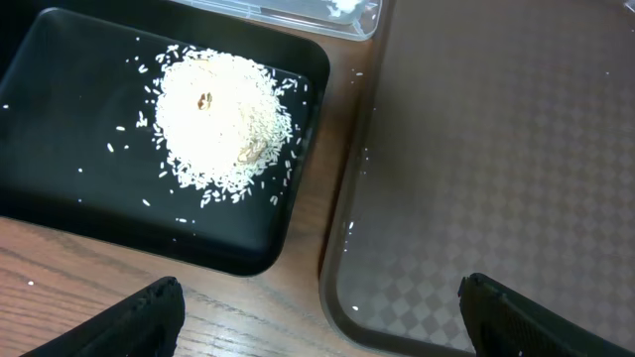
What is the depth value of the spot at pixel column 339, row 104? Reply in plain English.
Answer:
From the lens, the spot at pixel column 339, row 104 is about 29.0 centimetres away.
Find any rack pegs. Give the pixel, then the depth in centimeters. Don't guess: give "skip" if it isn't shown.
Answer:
skip
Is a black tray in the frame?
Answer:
Yes.
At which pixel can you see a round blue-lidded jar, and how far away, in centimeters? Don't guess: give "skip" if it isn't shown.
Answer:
skip
